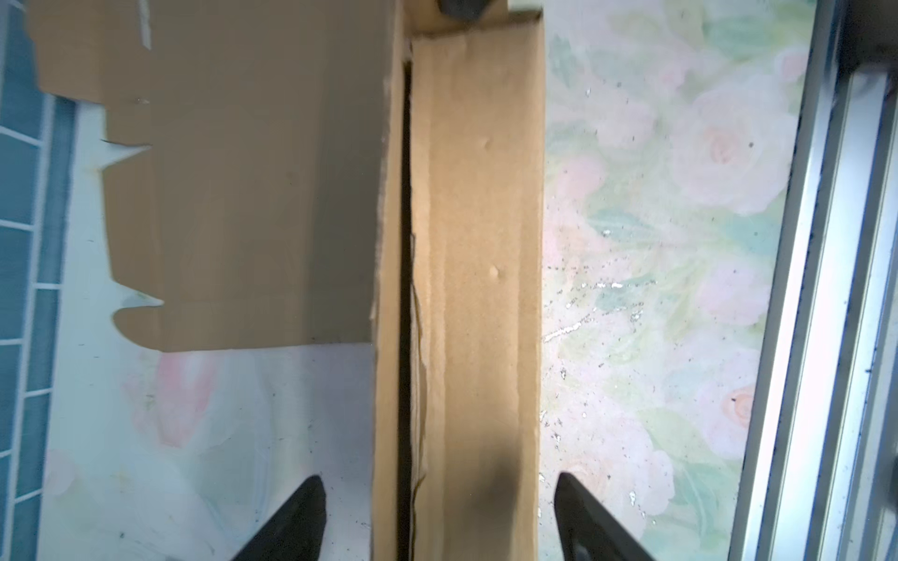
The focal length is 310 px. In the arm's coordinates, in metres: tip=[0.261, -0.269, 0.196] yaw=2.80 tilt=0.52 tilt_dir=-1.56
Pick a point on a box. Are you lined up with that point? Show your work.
Box: pixel (325, 207)
Where the gripper would land: (445, 454)
Offset right in the picture: about -0.143 m
Offset up in the picture: about 0.146 m
Picture right, in the arm's axes = (cos(yaw), sin(yaw)) = (cos(2.80), sin(2.80)) = (-0.942, 0.335)
Picture up, in the arm's axes = (-sin(yaw), cos(yaw)) = (-0.335, -0.942)
Move = offset right * picture right + offset up * picture up = -0.143 * (-0.942, 0.335) + 0.146 * (-0.335, -0.942) = (0.086, -0.185) m
Target = tip + move = (0.261, -0.269) + (0.086, -0.185) = (0.347, -0.454) m
Distance to move = sqrt(0.086^2 + (-0.185)^2) = 0.204 m
Lined up (within 0.02 m)? 0.204 >= 0.02, so no
